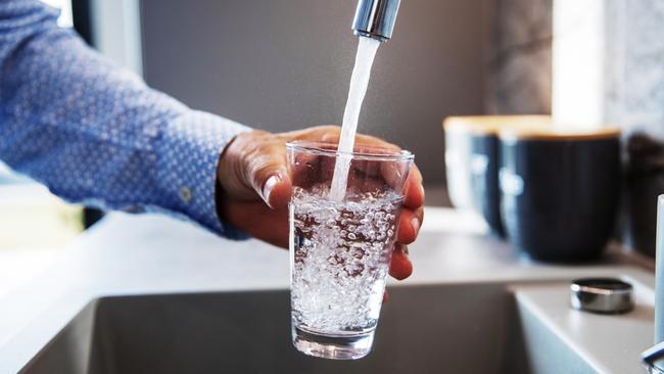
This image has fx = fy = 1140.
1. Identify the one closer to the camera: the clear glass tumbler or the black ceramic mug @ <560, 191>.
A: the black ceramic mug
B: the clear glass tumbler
B
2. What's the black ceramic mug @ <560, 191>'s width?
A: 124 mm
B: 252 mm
A
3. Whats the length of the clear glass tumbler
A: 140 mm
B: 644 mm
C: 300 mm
A
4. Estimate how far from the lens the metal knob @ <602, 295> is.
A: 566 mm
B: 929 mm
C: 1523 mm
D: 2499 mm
B
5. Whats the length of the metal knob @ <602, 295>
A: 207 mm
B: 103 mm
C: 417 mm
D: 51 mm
D
